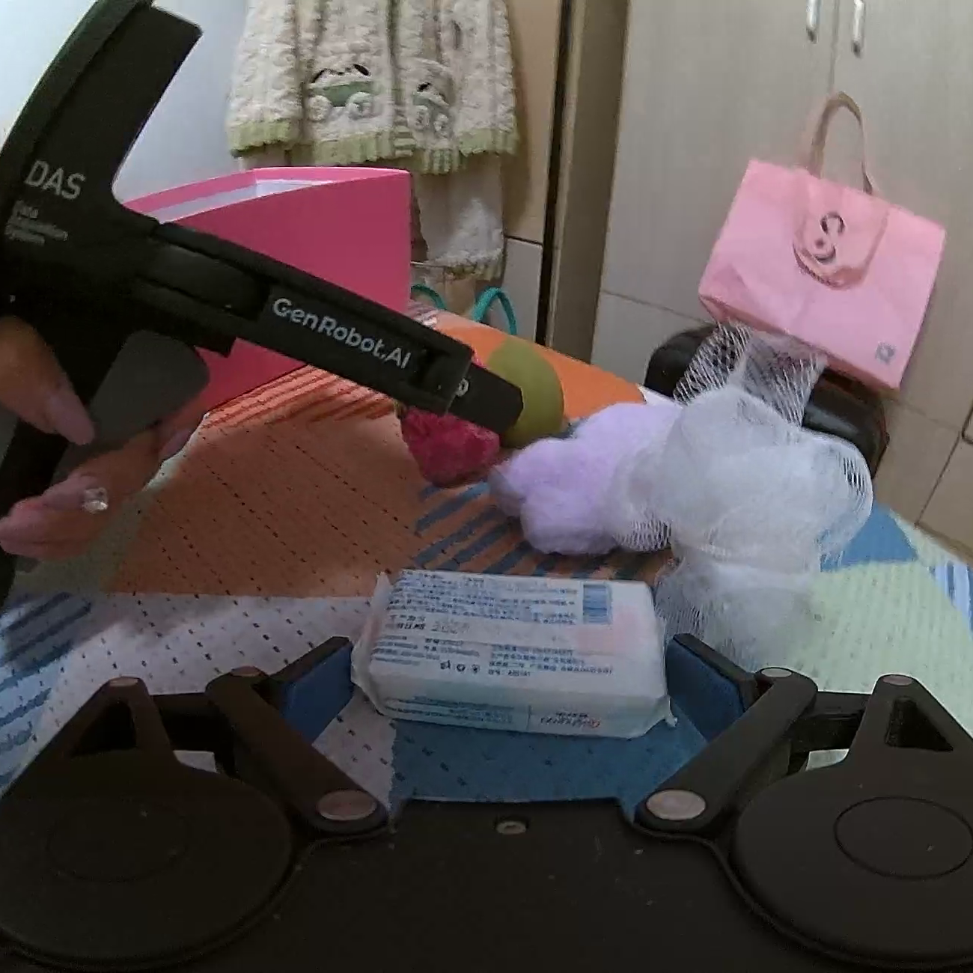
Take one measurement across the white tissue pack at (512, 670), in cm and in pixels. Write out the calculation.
True size ≈ 4.3 cm
Endpoints: (509, 730), (519, 577)
Apparent size = √((519 - 509)² + (730 - 577)²) = 153 px
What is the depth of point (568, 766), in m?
0.142
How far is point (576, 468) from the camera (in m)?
0.195
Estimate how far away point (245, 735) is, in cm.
6.9
